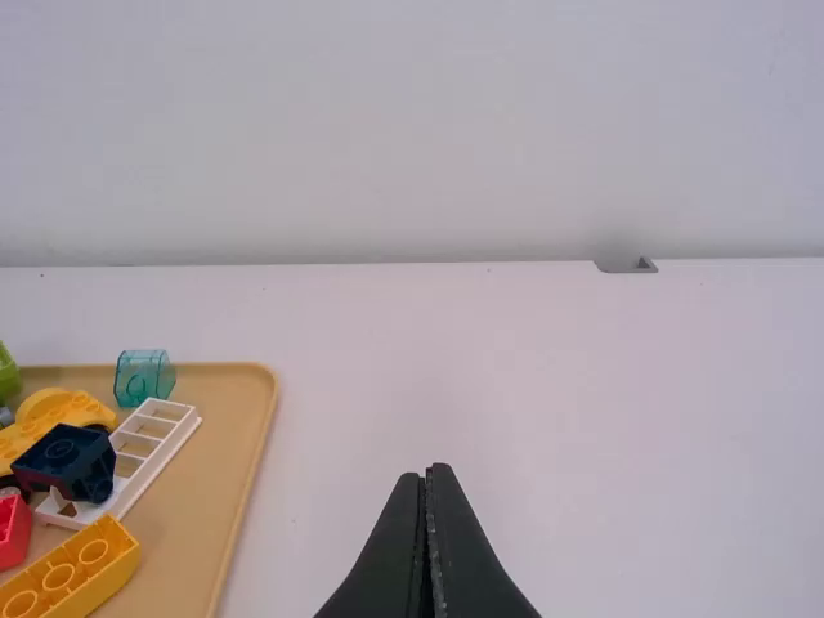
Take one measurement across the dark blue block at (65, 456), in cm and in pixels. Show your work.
True size ≈ 3.6 cm
Edge pixels: (59, 490), (71, 426)
Apparent size = √((71 - 59)² + (490 - 426)²) = 65 px
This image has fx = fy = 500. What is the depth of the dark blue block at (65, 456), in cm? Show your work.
Depth = focal length × true size / apparent size = 500 × 3.6 / 65 = 27.7 cm
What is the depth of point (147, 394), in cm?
36.8
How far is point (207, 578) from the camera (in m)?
0.264
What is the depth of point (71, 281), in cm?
52.7
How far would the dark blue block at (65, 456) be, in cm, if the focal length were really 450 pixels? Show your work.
Depth = focal length × true size / apparent size = 450 × 3.6 / 65 = 24.9 cm
